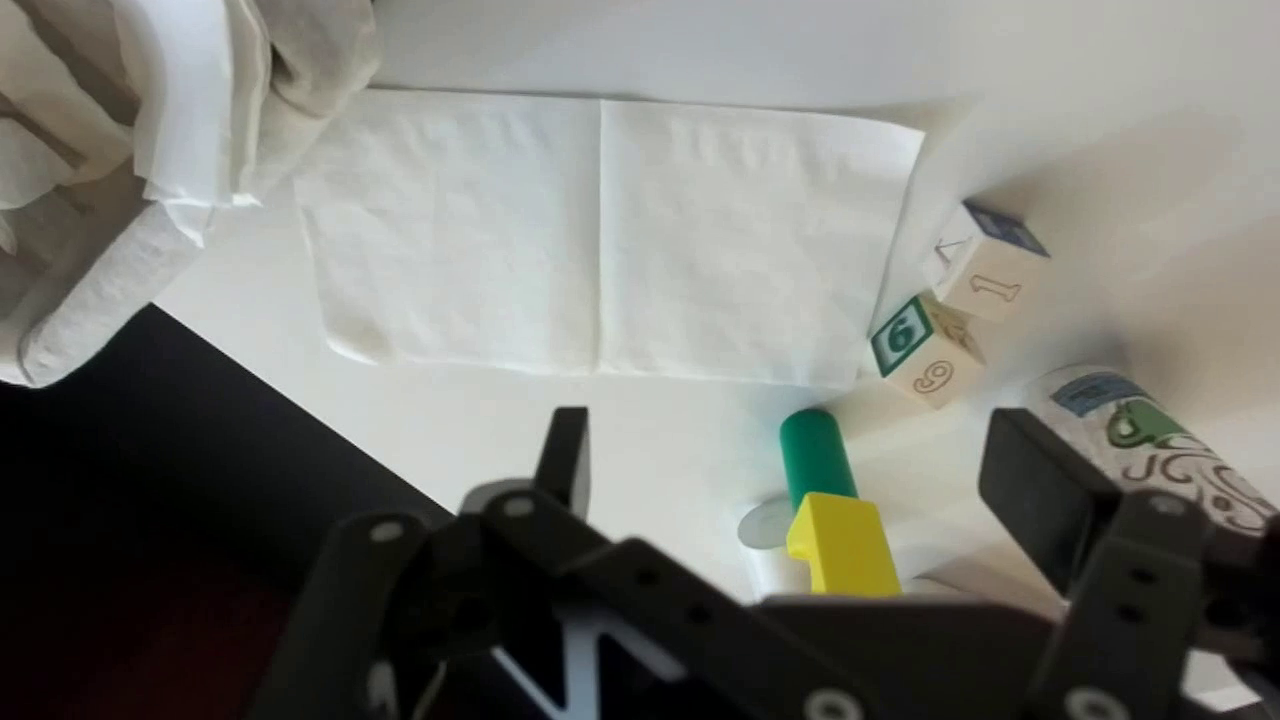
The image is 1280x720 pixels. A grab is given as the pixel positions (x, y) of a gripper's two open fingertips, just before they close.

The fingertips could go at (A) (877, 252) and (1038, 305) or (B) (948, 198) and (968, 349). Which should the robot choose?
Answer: A

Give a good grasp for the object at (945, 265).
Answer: [[877, 238], [1064, 278]]

